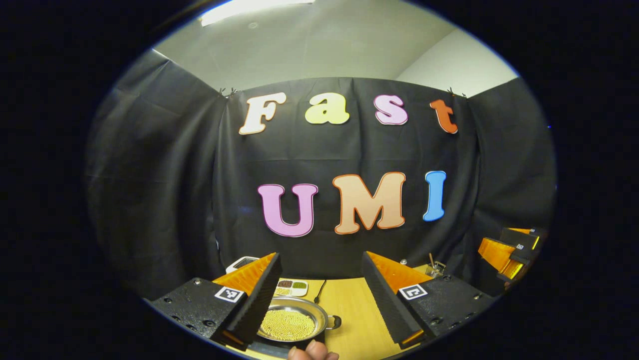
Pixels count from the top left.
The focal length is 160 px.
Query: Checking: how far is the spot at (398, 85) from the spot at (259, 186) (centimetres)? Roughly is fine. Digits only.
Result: 111
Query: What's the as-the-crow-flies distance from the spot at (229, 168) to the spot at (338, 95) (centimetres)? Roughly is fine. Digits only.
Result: 79
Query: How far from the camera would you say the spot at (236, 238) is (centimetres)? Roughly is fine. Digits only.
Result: 79
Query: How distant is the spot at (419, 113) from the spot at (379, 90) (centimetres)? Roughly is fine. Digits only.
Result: 29
